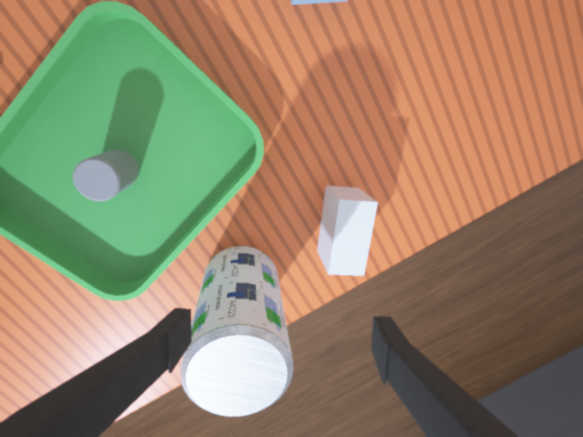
The z-distance from the camera to the cylinder located at (105, 175) is 22.6 cm.
The camera is separated from the block located at (346, 229) by 26.1 cm.
Judging by eye, point (193, 43) is 25.0 cm from the camera.
The camera is separated from point (153, 252) by 29.3 cm.
Comparing the can located at (238, 336) and the tray located at (135, 116), the more distant object is the tray.
Along the camera's viewing axis, point (267, 411) is 125.5 cm out.
The distance between the lens and point (561, 97) is 29.7 cm.
Relative to the camera, point (200, 349) sits at a depth of 19.0 cm.
